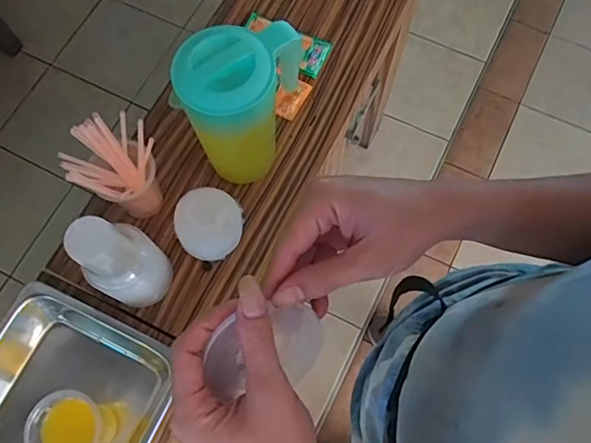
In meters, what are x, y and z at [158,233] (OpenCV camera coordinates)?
(-0.211, 0.018, 0.798)

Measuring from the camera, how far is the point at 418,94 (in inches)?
60.06

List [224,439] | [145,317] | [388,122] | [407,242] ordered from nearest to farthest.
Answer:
[224,439]
[407,242]
[145,317]
[388,122]

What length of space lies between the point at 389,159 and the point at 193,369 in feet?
3.97

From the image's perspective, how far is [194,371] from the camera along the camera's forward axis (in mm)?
317

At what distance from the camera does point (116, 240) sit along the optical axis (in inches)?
24.23

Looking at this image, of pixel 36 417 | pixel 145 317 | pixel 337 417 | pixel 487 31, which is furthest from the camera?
pixel 487 31

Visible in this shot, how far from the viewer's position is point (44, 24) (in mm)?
1602

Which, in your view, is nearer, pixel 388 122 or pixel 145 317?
pixel 145 317

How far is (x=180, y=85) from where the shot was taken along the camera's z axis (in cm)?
59.2

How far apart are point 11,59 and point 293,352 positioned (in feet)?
5.25

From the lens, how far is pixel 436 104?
154.0 centimetres

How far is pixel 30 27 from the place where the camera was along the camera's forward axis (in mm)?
1589

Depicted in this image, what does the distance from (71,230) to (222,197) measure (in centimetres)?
22.6

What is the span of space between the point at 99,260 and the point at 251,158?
0.28m

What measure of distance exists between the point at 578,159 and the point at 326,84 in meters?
1.13

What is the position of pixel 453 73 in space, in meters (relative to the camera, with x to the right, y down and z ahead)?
(0.479, -0.447, 1.576)

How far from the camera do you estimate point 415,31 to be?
154.5 cm

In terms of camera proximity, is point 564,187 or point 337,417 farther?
point 337,417

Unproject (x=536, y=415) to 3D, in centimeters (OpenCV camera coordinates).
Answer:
(12.5, 10.1, 27.0)

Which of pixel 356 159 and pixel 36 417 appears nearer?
pixel 36 417

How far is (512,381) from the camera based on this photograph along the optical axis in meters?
0.30

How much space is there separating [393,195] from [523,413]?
14.6cm
